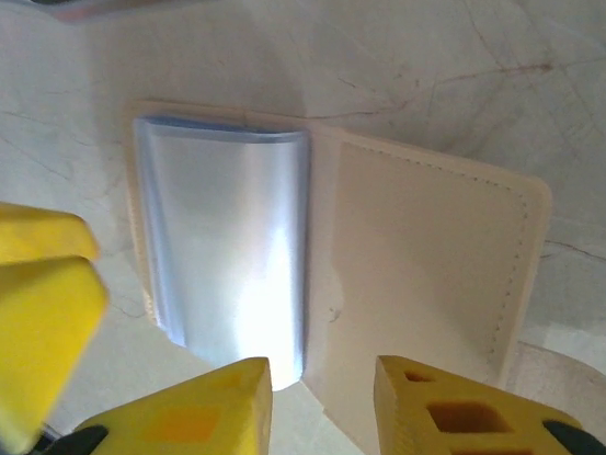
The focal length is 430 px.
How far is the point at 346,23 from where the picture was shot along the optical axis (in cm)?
11.9

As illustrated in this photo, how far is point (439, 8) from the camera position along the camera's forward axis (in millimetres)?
106

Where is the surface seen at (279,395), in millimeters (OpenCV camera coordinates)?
(-10, 73, 189)

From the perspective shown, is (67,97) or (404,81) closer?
(404,81)

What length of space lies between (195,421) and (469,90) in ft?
0.32

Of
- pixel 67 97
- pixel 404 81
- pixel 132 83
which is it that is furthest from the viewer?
pixel 67 97

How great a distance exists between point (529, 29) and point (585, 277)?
64 millimetres

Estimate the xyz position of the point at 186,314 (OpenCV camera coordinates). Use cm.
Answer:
(-4.5, 3.3, 16.8)

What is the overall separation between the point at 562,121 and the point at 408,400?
0.253ft

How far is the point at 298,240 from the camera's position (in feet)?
0.47

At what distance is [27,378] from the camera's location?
90 millimetres

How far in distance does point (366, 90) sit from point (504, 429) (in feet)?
0.30

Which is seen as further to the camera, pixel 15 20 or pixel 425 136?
pixel 15 20

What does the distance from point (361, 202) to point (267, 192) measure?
29mm

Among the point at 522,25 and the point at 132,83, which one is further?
the point at 132,83

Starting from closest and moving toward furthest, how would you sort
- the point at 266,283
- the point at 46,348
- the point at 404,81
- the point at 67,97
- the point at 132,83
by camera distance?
the point at 46,348 → the point at 404,81 → the point at 266,283 → the point at 132,83 → the point at 67,97

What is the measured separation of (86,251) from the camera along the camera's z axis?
0.453 ft

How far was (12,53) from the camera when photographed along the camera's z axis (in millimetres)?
204

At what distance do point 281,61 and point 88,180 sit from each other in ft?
0.41

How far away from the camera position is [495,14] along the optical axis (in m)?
0.10

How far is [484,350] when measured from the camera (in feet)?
0.33

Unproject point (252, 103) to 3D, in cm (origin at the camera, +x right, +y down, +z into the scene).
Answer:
(-1.7, -4.2, 14.5)

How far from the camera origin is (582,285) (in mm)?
111
